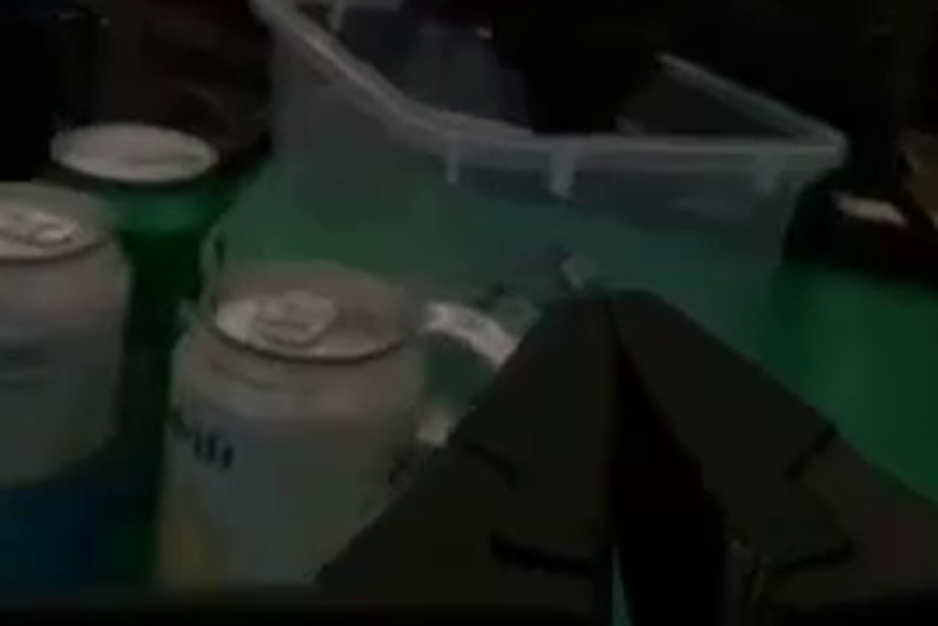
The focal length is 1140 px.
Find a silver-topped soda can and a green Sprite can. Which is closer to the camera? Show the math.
Silver-topped soda can: at (295, 379), depth ≈ 26.3 cm
Green Sprite can: at (148, 169), depth ≈ 36.7 cm
Comparison: 26.3 < 36.7
Closer to the camera: silver-topped soda can
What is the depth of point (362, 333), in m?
0.279
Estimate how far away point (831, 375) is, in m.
0.583
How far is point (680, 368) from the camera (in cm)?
8.6
